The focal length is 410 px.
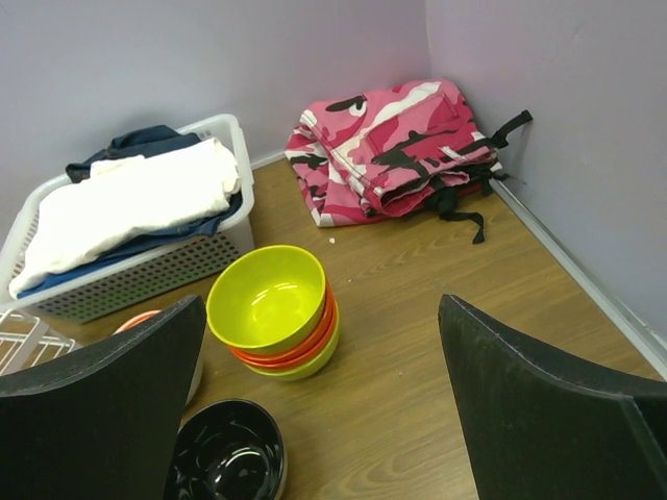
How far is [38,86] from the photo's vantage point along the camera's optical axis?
21.85 inches

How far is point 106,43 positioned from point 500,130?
529 mm

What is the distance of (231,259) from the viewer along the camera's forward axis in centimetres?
54.7

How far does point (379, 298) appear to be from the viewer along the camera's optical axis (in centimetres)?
47.7

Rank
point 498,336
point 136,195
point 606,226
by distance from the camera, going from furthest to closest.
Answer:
point 136,195, point 606,226, point 498,336

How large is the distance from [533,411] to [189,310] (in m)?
0.104

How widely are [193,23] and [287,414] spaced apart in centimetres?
51.9

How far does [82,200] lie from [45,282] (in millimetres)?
131

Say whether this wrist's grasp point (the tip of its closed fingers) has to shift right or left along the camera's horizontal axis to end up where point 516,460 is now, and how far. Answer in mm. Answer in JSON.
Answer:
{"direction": "right", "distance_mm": 44}

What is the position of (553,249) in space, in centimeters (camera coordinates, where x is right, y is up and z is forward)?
(24.9, 0.3, 46.4)

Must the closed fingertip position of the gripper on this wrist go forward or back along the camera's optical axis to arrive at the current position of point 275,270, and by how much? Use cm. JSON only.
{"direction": "forward", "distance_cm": 26.6}

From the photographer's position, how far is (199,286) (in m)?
0.558

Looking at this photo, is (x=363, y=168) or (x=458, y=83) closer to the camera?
(x=363, y=168)

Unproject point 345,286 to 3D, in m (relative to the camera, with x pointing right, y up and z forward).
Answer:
(0.011, -0.042, 0.499)

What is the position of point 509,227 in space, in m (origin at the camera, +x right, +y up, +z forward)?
(0.210, 0.030, 0.496)

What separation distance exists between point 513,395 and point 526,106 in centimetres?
48.8

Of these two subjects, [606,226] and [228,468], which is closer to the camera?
[228,468]

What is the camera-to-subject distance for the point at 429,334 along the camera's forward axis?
432 mm

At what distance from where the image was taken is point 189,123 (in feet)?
2.143

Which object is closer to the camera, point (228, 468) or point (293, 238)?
point (228, 468)

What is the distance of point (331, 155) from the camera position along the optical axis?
62.3cm

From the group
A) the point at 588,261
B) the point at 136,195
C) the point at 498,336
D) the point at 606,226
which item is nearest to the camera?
the point at 498,336

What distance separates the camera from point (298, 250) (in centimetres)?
39.3

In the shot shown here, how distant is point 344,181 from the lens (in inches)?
24.04

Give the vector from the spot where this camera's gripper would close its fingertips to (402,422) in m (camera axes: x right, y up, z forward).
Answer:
(0.069, -0.140, 0.234)

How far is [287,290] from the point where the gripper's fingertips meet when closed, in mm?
273

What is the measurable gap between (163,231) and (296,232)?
185mm
